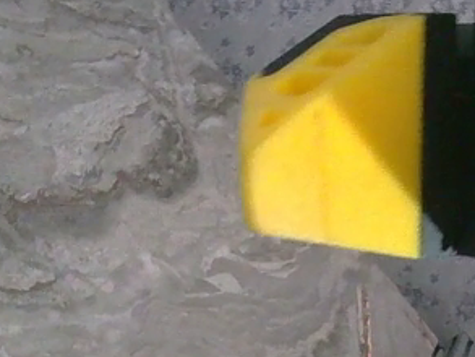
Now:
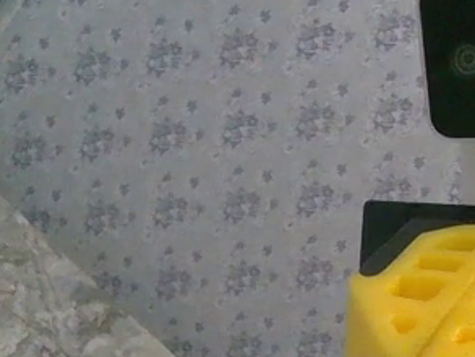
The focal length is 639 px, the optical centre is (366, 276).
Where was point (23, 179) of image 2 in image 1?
out of view
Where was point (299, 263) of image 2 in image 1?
hidden
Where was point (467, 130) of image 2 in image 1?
moved
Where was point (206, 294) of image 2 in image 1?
hidden
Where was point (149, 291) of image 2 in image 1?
hidden
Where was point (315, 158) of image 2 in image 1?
out of view
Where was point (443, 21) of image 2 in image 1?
moved
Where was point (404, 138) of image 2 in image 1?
out of view
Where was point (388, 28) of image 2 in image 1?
out of view
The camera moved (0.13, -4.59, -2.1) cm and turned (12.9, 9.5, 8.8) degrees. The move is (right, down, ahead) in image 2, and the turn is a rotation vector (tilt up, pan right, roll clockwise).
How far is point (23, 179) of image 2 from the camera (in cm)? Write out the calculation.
Same point in image 1: out of view, so can't triangulate
Depth by eye ≈ 76.3 cm
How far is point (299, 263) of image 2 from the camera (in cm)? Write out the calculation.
Same point in image 1: hidden, so can't triangulate
Depth by eye ≈ 74.5 cm
